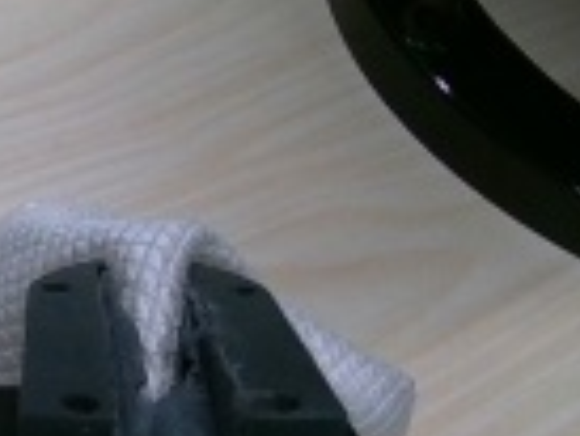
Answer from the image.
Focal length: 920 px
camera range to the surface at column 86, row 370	8 centimeters
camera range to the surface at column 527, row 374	25 centimeters
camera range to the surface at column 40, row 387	8 centimeters
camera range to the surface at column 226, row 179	27 centimeters
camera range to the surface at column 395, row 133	29 centimeters
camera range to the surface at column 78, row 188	25 centimeters
